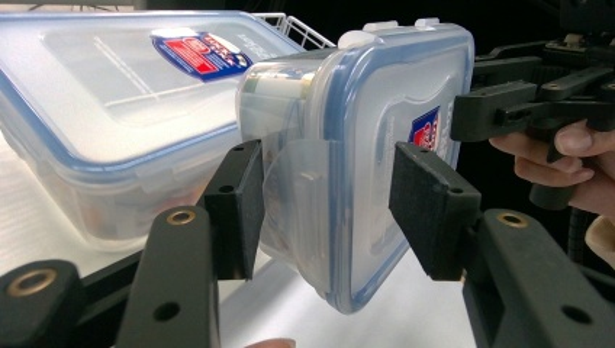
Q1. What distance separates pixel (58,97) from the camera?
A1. Around 13.1 cm.

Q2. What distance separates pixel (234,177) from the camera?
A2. Around 8.6 cm.

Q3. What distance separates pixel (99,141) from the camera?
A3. Around 12.5 cm.

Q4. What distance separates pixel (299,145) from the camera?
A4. Around 10.4 cm.

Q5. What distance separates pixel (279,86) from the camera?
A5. Around 10.8 cm.

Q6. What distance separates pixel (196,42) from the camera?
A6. Around 19.8 cm.

